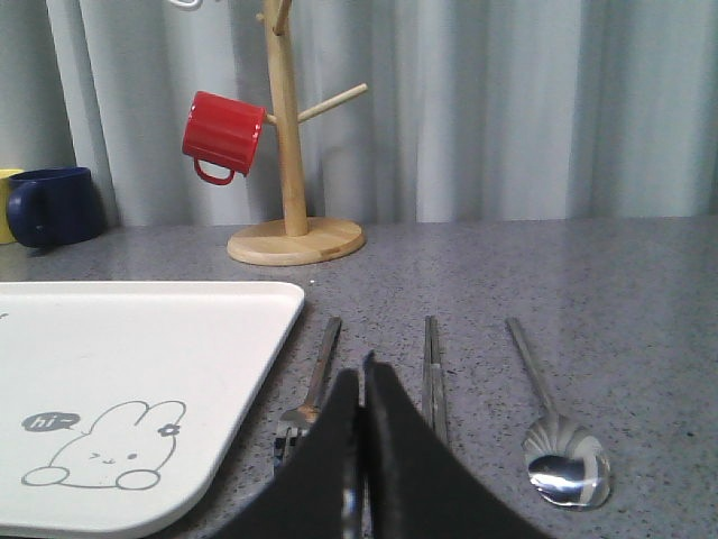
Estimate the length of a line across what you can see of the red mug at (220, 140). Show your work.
Actual size ≈ 6.6 cm
Endpoints: (185, 131), (254, 150)
Apparent size = √((254 - 185)² + (150 - 131)²) = 72 px
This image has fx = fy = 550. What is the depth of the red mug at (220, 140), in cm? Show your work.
Depth = focal length · actual size / apparent size = 550 · 6.6 / 72 = 50.4 cm
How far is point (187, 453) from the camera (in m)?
0.277
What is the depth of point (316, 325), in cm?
41.3
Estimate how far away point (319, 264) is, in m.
0.541
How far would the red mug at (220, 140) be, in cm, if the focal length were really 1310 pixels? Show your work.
Depth = focal length · actual size / apparent size = 1310 · 6.6 / 72 = 120.1 cm
